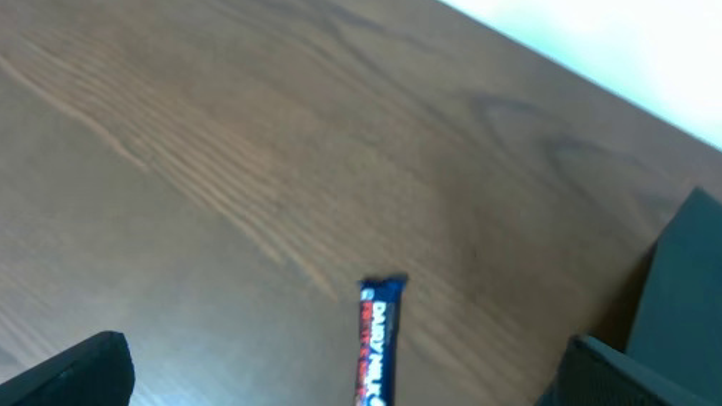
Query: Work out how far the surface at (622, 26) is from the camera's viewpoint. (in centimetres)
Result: Approximately 45.5 cm
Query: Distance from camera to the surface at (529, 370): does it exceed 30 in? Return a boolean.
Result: False
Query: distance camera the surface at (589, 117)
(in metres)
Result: Approximately 0.498 m
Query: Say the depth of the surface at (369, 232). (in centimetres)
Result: Approximately 43.5 cm
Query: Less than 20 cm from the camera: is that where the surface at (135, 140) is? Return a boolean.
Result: False
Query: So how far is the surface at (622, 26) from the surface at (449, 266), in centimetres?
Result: Approximately 28.8 cm
